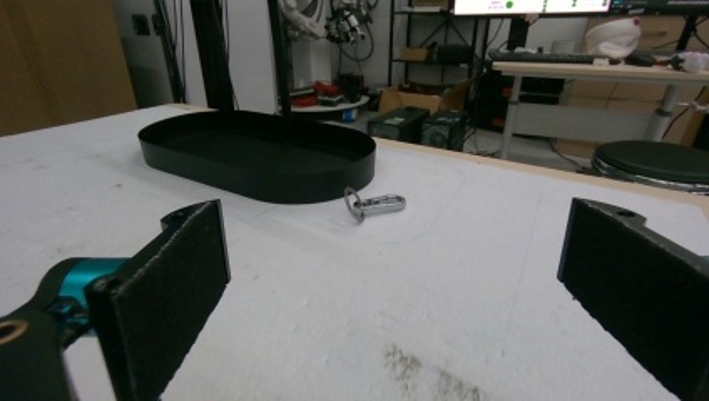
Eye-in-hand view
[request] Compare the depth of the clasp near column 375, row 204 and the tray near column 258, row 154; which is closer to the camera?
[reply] That would be the clasp.
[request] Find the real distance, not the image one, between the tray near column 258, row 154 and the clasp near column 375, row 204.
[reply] 0.191 m or so.
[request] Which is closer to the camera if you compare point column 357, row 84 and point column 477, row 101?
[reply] That's point column 477, row 101.
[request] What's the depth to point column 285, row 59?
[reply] Looks like 0.429 m.
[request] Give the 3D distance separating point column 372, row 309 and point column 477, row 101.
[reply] It comes to 2.937 m.
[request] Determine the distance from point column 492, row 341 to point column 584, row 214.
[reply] They're about 0.124 m apart.
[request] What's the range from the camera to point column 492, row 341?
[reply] Close to 0.186 m.
